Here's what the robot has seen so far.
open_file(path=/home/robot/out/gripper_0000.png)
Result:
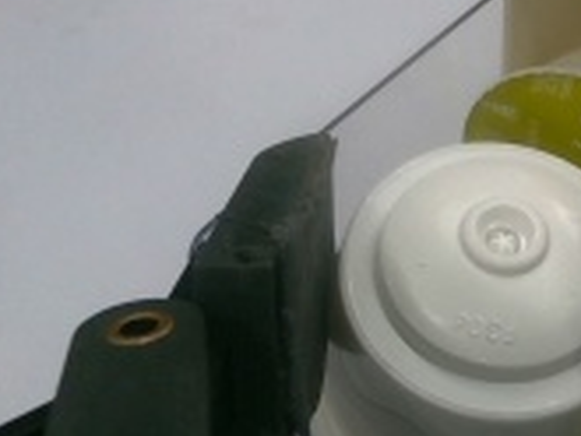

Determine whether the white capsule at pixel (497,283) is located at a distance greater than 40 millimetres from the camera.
yes
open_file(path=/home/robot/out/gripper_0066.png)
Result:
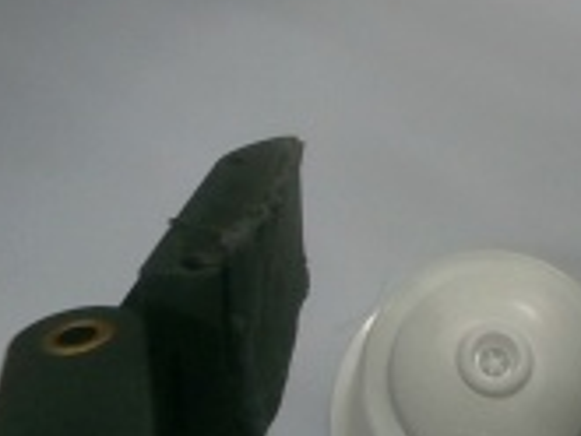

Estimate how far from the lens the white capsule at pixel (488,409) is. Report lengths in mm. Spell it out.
one hundred two millimetres
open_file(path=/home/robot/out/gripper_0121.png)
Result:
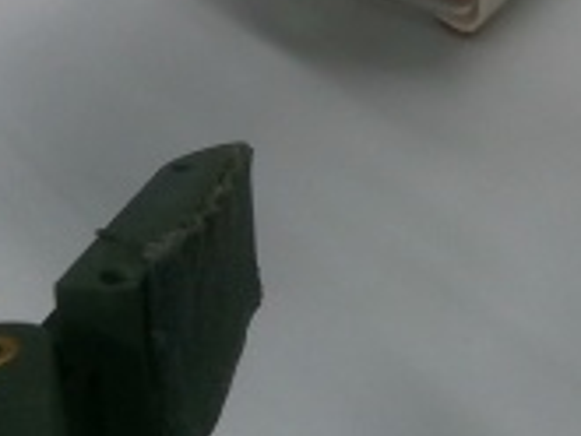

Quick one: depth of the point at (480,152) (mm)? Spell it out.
two hundred millimetres
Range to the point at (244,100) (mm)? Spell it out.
two hundred twenty-two millimetres
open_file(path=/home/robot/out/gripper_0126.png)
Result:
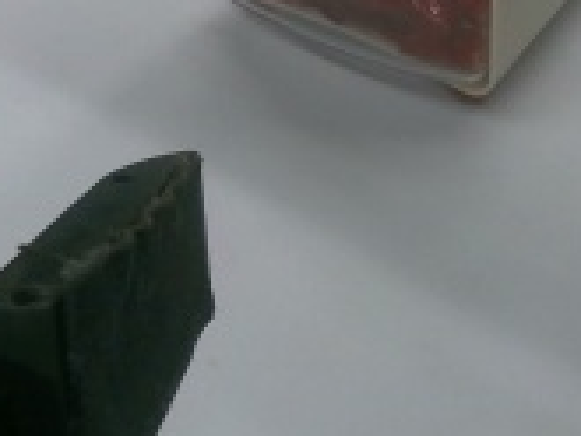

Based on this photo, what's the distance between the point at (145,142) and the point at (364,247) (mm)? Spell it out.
eighty-six millimetres
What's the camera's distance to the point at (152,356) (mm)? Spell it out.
eighty-two millimetres
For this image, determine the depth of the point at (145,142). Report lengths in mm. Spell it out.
two hundred sixty millimetres
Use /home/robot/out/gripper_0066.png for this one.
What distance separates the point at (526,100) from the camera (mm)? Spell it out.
one hundred sixty millimetres
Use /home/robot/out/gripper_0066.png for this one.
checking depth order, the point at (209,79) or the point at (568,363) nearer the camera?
the point at (568,363)
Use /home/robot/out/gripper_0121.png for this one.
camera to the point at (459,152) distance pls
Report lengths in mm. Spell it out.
two hundred one millimetres
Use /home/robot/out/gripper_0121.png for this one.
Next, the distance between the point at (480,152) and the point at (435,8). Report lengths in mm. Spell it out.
forty-one millimetres
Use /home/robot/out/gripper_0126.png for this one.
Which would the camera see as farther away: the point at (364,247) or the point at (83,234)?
the point at (364,247)
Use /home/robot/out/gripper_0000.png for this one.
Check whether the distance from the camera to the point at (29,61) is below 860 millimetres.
yes
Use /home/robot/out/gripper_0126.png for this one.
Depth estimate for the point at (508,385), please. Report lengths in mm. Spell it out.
one hundred eighty-seven millimetres
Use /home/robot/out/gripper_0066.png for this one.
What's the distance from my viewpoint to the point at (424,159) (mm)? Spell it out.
one hundred fifty-eight millimetres
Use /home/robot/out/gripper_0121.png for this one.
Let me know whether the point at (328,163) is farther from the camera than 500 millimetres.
no
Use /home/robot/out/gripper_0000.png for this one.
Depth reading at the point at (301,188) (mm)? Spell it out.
eighty-nine millimetres
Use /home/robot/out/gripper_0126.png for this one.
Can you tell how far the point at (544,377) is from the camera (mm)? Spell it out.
one hundred eighty-six millimetres
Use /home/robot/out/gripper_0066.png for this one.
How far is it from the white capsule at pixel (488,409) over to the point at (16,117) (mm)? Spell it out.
one hundred twenty-eight millimetres
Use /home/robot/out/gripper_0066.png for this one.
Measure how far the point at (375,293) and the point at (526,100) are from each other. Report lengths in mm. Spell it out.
fifty-four millimetres
